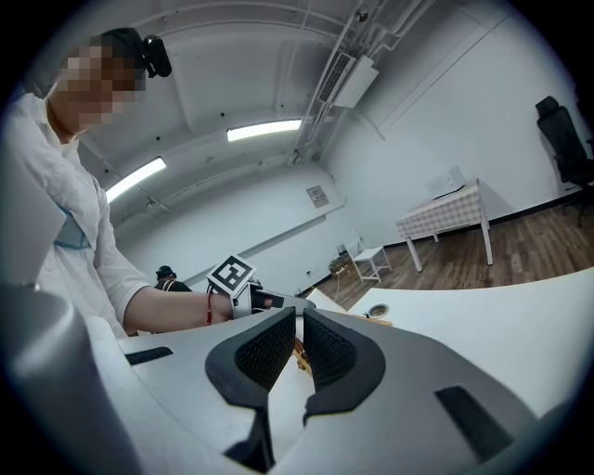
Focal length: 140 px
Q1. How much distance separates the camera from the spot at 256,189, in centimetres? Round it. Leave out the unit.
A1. 303

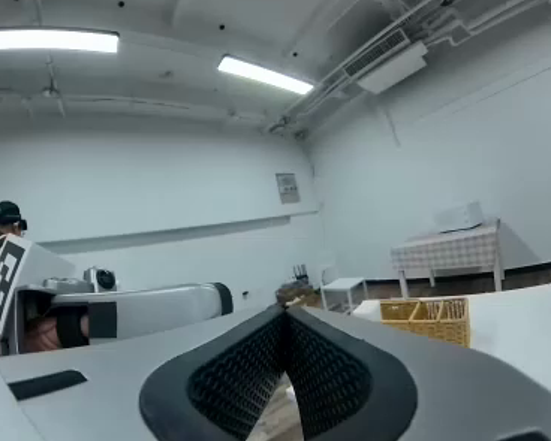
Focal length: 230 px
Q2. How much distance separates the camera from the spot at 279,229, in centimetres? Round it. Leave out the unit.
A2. 371

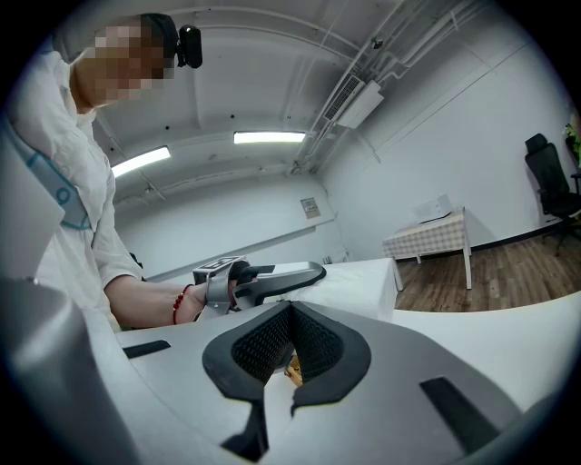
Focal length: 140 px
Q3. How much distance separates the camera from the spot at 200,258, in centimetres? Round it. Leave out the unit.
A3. 246

